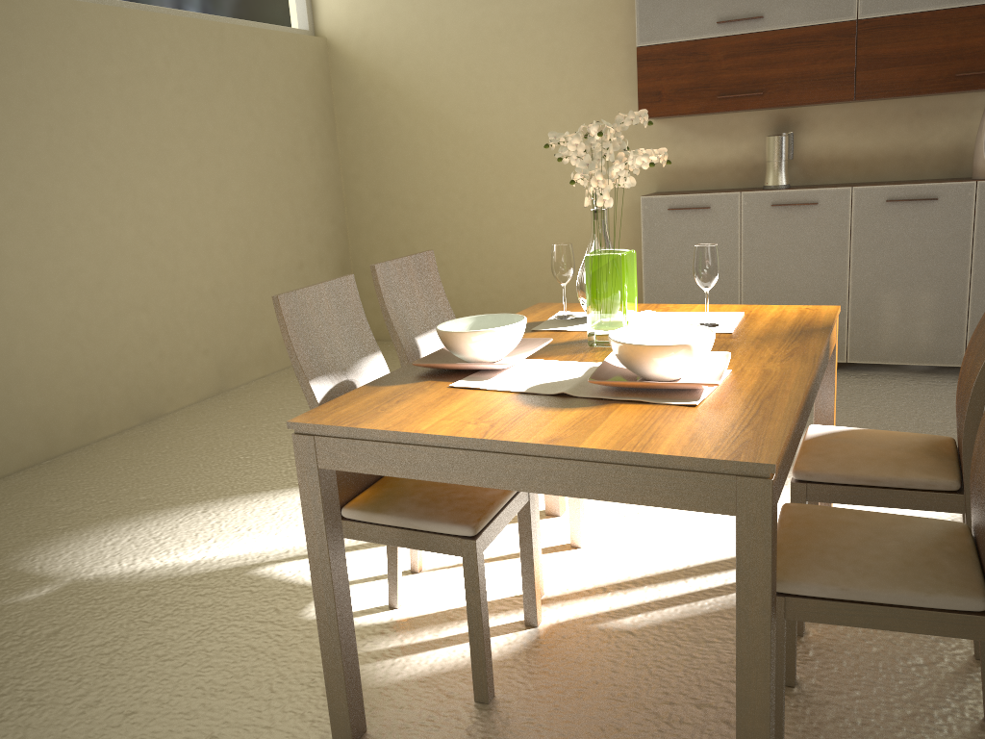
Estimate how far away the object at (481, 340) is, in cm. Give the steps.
Edges: (437, 332), (525, 328)
Physical size ≈ 22.8 cm
Size in the image = √((525 - 437)² + (332 - 328)²) = 88 px
Focal length ≈ 850 px
Depth = focal length × physical size / size in the image = 850 × 22.8 / 88 = 220.2 cm
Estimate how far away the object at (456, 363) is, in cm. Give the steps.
Edges: (413, 363), (545, 346)
Physical size ≈ 34.2 cm
Size in the image = √((545 - 413)² + (363 - 346)²) = 133 px
Depth = focal length × physical size / size in the image = 850 × 34.2 / 133 = 218.6 cm
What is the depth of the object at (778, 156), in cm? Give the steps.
Edges: (780, 134), (778, 188)
Physical size ≈ 30.8 cm
Size in the image = √((780 - 778)² + (188 - 134)²) = 54 px
Depth = focal length × physical size / size in the image = 850 × 30.8 / 54 = 484.8 cm
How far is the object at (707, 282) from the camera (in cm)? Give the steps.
Edges: (705, 243), (705, 325)
Physical size ≈ 23.4 cm
Size in the image = 325 - 243 = 82 px
Depth = focal length × physical size / size in the image = 850 × 23.4 / 82 = 242.6 cm
